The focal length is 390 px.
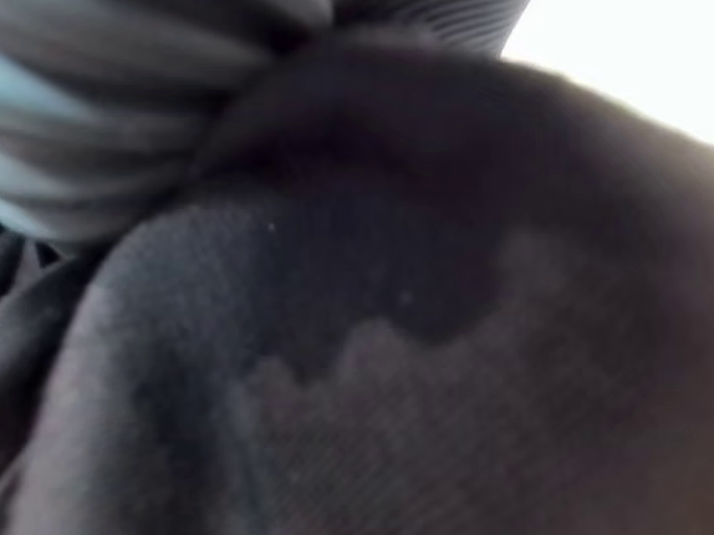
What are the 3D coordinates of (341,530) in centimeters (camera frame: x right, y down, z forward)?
(-0.2, 3.8, 5.5)

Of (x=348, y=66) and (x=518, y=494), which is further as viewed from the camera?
(x=348, y=66)

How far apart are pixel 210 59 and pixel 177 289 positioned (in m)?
0.041

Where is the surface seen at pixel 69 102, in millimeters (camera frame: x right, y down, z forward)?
(-61, -35, 81)

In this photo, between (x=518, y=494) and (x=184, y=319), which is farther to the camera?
(x=184, y=319)

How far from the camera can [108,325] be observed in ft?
0.234

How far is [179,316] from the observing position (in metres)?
0.070

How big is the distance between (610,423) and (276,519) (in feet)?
0.161

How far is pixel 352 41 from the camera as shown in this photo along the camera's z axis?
0.231 ft

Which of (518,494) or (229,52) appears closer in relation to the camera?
(518,494)

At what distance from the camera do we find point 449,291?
5.7cm

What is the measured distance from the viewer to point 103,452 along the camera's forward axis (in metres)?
0.057

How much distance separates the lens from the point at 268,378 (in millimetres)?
61

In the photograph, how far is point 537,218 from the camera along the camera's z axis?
0.190 ft

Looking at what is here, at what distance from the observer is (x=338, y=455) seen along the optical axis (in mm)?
53

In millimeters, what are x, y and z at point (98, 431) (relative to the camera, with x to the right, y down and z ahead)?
(-43, 27, 61)

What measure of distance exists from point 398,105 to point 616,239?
0.125 feet

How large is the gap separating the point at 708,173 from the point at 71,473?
0.313ft

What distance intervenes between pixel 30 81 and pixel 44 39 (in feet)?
0.073

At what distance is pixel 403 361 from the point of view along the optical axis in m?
0.054
